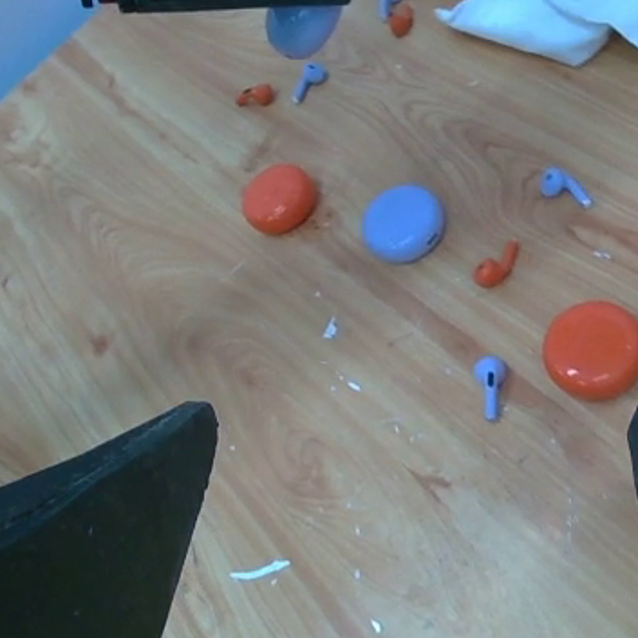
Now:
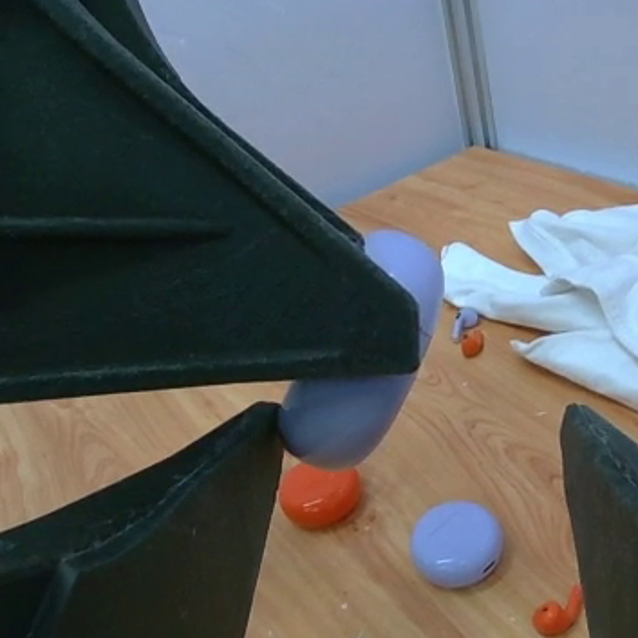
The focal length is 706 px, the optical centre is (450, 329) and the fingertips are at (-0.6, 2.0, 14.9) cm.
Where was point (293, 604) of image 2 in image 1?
[275, 299]
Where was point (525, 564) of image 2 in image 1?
[464, 229]
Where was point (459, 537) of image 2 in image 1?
[406, 217]
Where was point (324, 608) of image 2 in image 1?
[301, 298]
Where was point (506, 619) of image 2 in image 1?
[452, 279]
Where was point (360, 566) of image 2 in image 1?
[326, 258]
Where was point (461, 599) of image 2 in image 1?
[413, 269]
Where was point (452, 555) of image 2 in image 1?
[401, 234]
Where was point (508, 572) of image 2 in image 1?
[450, 238]
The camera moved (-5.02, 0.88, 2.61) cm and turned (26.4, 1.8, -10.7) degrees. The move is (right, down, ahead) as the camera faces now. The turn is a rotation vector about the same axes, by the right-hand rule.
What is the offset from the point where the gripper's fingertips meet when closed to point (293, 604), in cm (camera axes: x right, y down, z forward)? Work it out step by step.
Match in image 1: (275, 299)
Lens distortion: small
Without the rotation = (275, 299) rotated by (-26.4, -1.8, 10.7) degrees = (213, 603)
Shift in x = 213 - 293 = -80 px
Pixels from centre = 213 - 450 = -237 px
Depth = (focal length * move right - pixels from centre * move ahead) / shift = (706 * (-5.02) - (-237) * 2.61) / (-80) = (-3544.12 - (-618.57)) / (-80) = -2925.55 / (-80) = 36.6 cm
Right of the camera = (x - centre x) * depth / focal length = (293 - 450) * 36.6 / 706 = -8.1 cm
Down from the camera = (y - centre y) * depth / focal length = (604 - 329) * 36.6 / 706 = 14.3 cm
Offset = (right, down, depth) - fingertips = (-8.1, 14.3, 36.6) - (-0.6, 2.0, 14.9) = (-7.5, 12.3, 21.7) cm
Between the fingers? no
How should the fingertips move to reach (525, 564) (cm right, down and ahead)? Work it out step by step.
Match in image 1: (464, 229)
Lens distortion: small
Without the rotation = (464, 229) rotated by (-26.4, -1.8, 10.7) degrees = (429, 563)
Shift in x = 429 - 525 = -96 px
Pixels from centre = 429 - 450 = -21 px
Depth = (focal length * move right - pixels from centre * move ahead) / shift = (706 * (-5.02) - (-21) * 2.61) / (-96) = (-3544.12 - (-54.81)) / (-96) = -3489.31 / (-96) = 36.3 cm
Right of the camera = (x - centre x) * depth / focal length = (525 - 450) * 36.3 / 706 = 3.9 cm
Down from the camera = (y - centre y) * depth / focal length = (564 - 329) * 36.3 / 706 = 12.1 cm
Offset = (right, down, depth) - fingertips = (3.9, 12.1, 36.3) - (-0.6, 2.0, 14.9) = (4.5, 10.1, 21.4) cm
Between the fingers? no
